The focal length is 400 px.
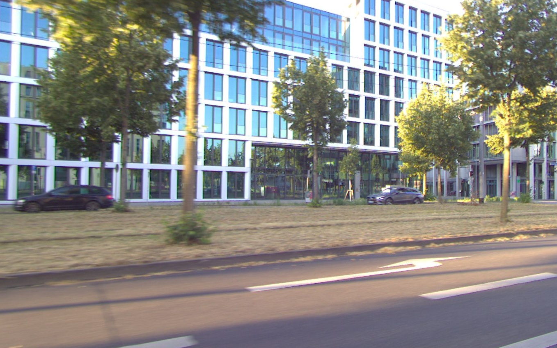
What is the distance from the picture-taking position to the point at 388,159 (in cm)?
5829

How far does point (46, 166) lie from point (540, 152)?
7820cm

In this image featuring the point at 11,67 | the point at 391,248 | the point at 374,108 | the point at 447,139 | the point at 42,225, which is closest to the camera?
the point at 391,248

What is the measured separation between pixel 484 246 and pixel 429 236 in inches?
46.2

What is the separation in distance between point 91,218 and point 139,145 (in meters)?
27.7

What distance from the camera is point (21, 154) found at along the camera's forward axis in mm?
36761

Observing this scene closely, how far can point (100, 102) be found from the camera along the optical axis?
672 inches

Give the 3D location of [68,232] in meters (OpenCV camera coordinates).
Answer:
(-5.24, 1.40, 10.49)

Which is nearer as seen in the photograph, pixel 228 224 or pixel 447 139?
pixel 228 224

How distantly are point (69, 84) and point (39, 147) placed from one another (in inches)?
904

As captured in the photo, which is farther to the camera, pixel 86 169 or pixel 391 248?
pixel 86 169

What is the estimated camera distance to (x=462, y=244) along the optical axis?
880 cm

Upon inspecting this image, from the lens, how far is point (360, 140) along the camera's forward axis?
53112 mm

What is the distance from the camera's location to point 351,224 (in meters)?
11.8

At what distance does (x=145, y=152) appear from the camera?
41.0 metres

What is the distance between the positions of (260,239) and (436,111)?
2198cm

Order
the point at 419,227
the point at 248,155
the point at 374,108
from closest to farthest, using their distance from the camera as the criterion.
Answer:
1. the point at 419,227
2. the point at 248,155
3. the point at 374,108

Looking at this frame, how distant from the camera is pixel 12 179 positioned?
36125mm

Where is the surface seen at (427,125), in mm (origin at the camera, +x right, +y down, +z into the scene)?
(9933, -3097, 26226)

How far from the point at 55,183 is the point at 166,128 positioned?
10.9m

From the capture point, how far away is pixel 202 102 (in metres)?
43.7

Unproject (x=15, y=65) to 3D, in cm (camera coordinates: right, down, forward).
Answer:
(-2246, -895, 3634)

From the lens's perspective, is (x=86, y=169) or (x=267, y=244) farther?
(x=86, y=169)
